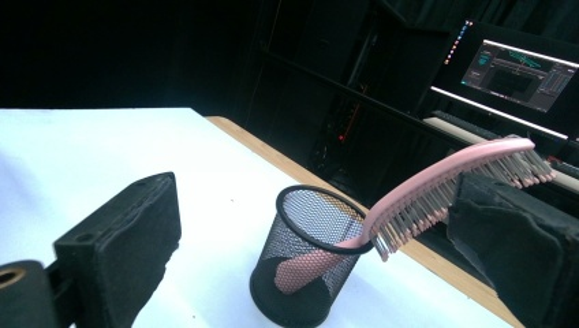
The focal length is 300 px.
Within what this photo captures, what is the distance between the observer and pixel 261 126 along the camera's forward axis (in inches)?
61.27

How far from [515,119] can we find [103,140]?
158.3cm

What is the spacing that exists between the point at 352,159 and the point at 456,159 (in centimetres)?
193.5

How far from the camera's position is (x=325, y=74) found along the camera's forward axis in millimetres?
1520

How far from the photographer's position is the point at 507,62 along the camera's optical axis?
1.310 metres

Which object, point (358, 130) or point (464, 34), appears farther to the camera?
point (358, 130)

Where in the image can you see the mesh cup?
(314,257)

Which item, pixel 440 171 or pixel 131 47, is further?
pixel 131 47

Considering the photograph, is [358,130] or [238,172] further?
[358,130]

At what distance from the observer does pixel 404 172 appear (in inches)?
68.08

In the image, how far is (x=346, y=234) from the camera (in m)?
0.290

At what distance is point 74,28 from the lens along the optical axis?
0.944 meters

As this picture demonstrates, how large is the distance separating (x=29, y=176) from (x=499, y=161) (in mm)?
420

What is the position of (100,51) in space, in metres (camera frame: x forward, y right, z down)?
(1.034, -0.660, -0.400)

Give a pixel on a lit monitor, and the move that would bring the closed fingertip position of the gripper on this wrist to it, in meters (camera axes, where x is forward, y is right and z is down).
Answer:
(522, 67), offset (1.172, 1.015, -0.433)

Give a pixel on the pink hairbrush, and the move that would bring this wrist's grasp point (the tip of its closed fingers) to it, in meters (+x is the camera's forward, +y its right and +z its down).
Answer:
(443,185), offset (0.067, 0.085, 0.004)

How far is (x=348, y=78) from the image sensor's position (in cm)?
196.2

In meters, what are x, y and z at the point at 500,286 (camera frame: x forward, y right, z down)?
(0.073, 0.053, 0.030)

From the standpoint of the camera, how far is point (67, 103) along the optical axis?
104.3 cm

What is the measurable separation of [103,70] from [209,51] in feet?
1.491
